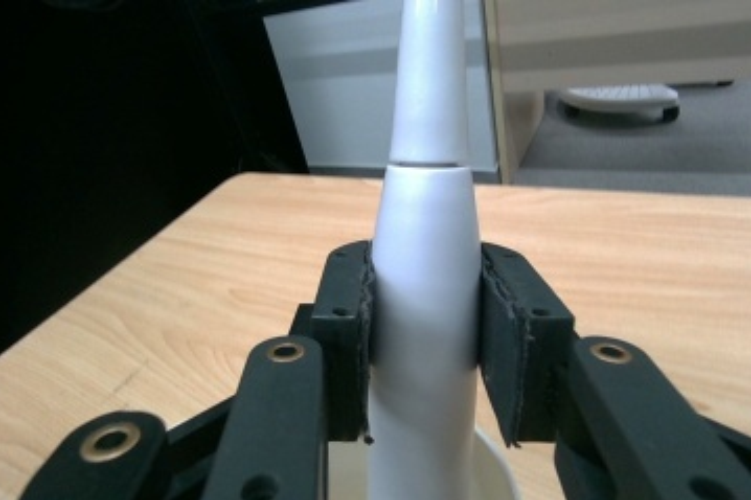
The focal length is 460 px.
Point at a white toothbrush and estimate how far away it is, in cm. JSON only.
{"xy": [423, 273], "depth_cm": 8.9}
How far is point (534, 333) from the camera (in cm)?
7.3
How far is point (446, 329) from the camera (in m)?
0.091
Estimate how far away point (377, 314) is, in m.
0.094
